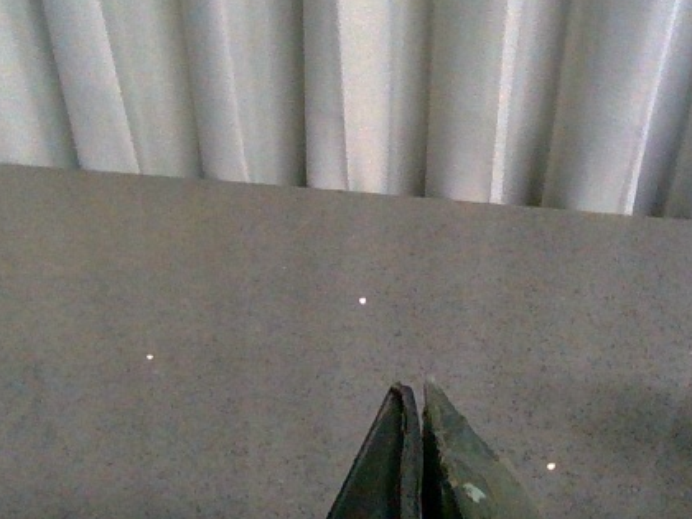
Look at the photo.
[INFO] true distance the spot at (640, 193) to the spot at (210, 65): 475 millimetres
[INFO] lens-to-spot at (523, 465) distance: 402 millimetres
[INFO] distance from camera to the spot at (524, 269): 605 millimetres
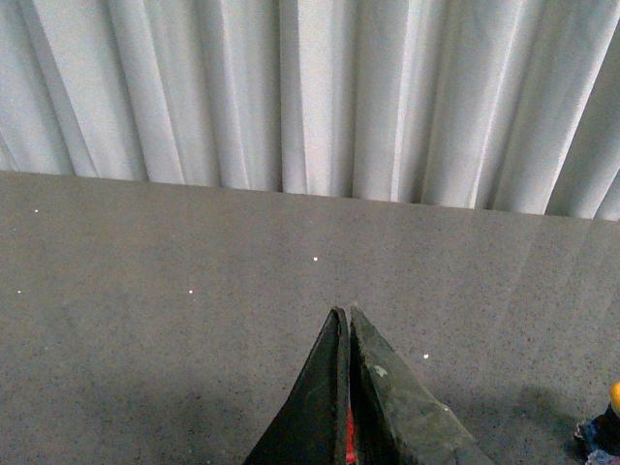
[INFO] true distance the spot at (495, 129) to the spot at (179, 449): 627 millimetres
[INFO] lens-to-spot at (46, 257) distance: 557 millimetres
[INFO] distance from camera to the spot at (314, 275): 524 millimetres
